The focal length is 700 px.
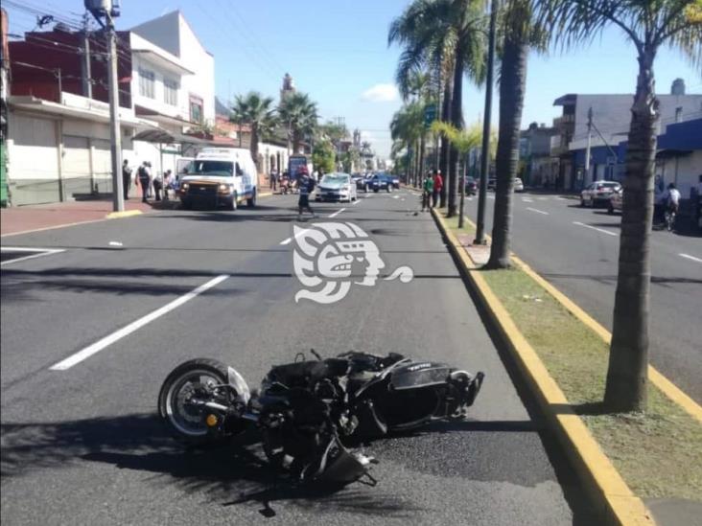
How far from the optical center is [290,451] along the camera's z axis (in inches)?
166

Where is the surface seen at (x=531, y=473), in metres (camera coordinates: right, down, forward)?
(1.15, 1.34, 4.44)

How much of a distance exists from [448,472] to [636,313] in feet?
6.13

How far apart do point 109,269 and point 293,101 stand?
2420 inches

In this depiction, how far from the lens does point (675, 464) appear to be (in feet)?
13.9

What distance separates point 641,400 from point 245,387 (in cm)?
283

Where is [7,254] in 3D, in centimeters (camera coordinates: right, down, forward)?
(-119, -3, 243)

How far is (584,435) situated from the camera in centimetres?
465

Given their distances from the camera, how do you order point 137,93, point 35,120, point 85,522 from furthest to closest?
point 137,93
point 35,120
point 85,522

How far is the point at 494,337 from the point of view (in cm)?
791

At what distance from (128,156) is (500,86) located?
27.6 metres

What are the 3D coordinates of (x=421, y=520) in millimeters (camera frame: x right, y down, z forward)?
(388, 1418, 3840)

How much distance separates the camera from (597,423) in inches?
193

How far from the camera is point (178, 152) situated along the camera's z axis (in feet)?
144

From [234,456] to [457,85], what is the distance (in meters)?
24.6

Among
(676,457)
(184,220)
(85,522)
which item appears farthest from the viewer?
(184,220)

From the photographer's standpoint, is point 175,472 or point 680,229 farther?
point 680,229

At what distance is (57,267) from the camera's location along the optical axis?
11.3 metres

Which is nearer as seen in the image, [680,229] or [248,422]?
[248,422]

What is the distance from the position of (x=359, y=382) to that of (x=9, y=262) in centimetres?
246

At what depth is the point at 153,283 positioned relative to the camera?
11.1 meters

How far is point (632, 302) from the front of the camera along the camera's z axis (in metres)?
5.08
